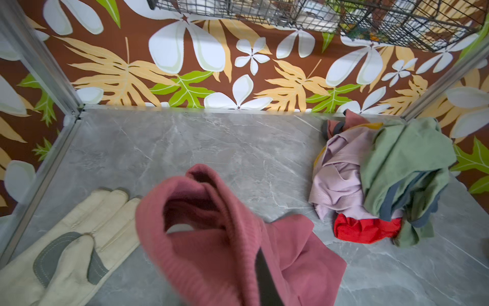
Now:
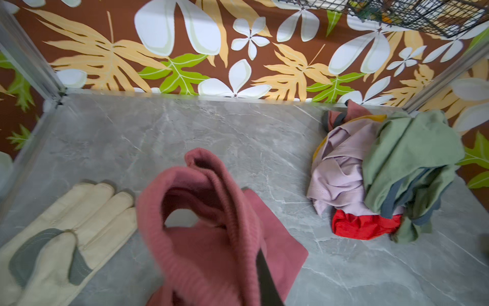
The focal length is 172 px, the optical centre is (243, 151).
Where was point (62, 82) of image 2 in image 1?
[81, 99]
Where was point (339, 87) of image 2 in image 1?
[337, 98]
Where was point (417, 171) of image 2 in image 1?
[413, 175]
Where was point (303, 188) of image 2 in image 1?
[305, 194]
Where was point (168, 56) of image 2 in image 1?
[177, 74]
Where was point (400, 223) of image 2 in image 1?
[400, 226]
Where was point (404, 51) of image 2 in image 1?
[396, 63]
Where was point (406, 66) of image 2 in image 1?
[400, 77]
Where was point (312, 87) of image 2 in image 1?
[311, 99]
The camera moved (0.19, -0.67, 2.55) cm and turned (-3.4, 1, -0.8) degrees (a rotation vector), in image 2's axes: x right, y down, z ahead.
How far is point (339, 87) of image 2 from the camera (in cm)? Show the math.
Same point in image 1: (337, 98)
Lens distortion: small
With the camera's turn undone = (337, 98) rotated by (3.4, -1, 0.8) degrees = (336, 88)
Shift in x = 336 - 339 = -3 px, too small to triangulate
Depth by eye ≈ 59.0 cm
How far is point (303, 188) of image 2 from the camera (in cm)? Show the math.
Same point in image 1: (305, 194)
Lens distortion: small
With the camera's turn undone = (305, 194) rotated by (3.4, -1, 0.8) degrees = (300, 184)
Shift in y = 184 - 188 = -4 px, too small to triangulate
Depth by eye ≈ 41.4 cm
